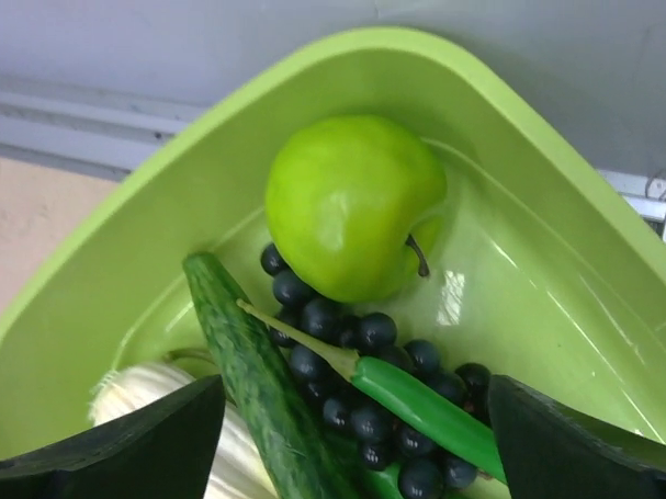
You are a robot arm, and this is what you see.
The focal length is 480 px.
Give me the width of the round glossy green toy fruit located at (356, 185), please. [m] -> 0.077 metres
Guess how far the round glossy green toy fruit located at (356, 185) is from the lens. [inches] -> 7.1 inches
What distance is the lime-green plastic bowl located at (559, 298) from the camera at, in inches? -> 8.6 inches
